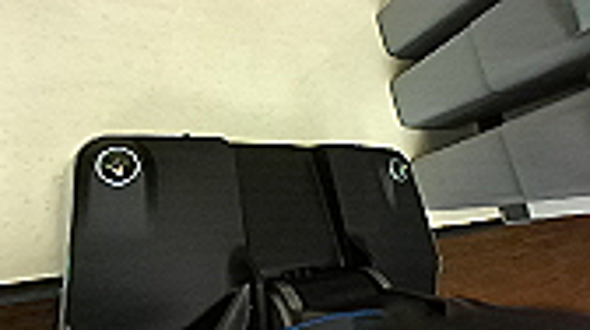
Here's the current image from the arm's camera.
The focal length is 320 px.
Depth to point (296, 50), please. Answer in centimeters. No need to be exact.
104 centimeters
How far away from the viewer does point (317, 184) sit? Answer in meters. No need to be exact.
0.63 meters
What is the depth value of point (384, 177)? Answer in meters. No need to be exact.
0.67 meters
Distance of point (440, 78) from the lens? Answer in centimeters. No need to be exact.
97 centimeters
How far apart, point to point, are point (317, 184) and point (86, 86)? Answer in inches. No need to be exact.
23 inches
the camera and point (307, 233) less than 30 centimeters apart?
No
